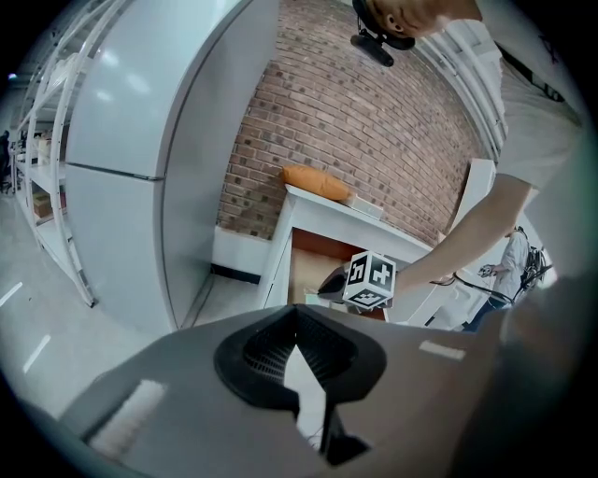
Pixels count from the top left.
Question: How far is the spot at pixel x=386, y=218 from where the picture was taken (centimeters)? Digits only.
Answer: 101.5

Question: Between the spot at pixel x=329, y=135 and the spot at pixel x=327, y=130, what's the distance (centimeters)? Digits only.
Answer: 3.6

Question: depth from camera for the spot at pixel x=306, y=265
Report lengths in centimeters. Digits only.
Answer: 46.8

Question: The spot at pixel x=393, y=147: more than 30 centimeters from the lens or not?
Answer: yes

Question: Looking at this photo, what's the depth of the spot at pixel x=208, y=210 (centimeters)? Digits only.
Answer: 63.2

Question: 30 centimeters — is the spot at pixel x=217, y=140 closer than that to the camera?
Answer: no

